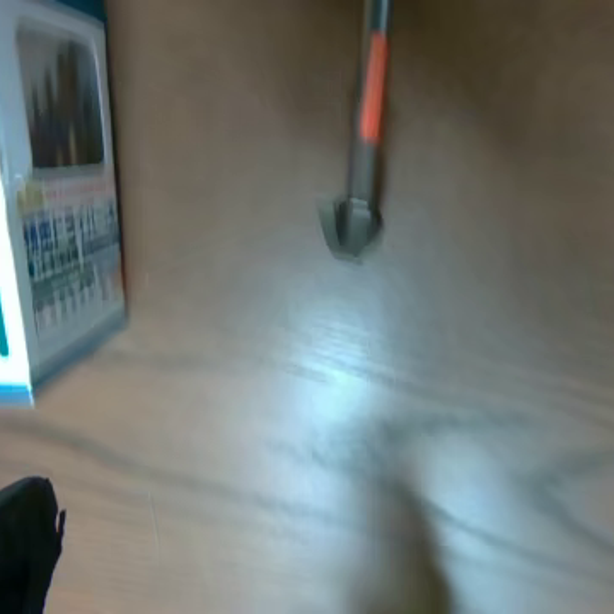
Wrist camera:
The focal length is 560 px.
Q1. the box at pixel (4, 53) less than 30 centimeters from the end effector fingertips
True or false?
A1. True

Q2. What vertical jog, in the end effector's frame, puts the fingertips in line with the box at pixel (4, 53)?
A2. Up: 6.8 centimeters

